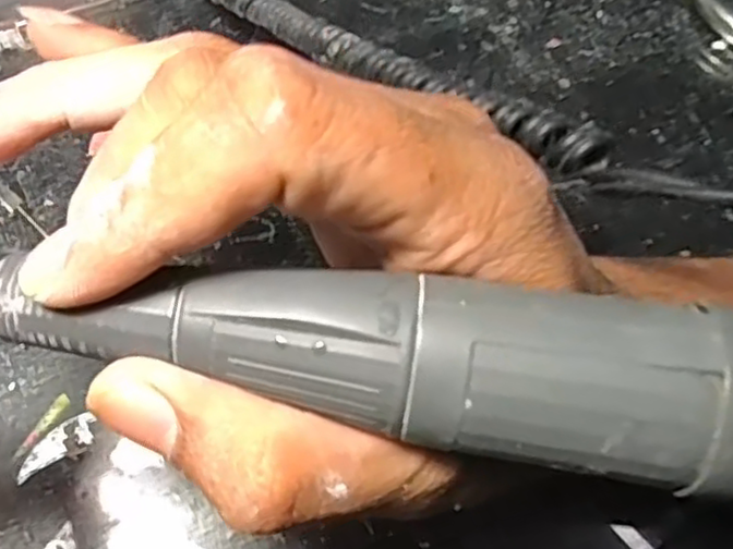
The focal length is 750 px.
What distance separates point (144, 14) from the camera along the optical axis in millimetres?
291

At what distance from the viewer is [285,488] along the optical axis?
11.1cm

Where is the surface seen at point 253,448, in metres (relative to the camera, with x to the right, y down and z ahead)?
(-0.018, 0.026, 0.111)

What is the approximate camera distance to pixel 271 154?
98mm

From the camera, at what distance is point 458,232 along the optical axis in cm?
11.8

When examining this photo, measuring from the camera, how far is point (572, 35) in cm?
31.6

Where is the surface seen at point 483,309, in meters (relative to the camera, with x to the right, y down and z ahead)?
(0.015, 0.005, 0.115)

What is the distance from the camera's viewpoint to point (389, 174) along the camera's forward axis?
0.353 ft

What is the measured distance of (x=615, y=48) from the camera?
0.316m

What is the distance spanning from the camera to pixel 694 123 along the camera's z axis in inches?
12.05

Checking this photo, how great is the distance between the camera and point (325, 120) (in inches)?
3.93
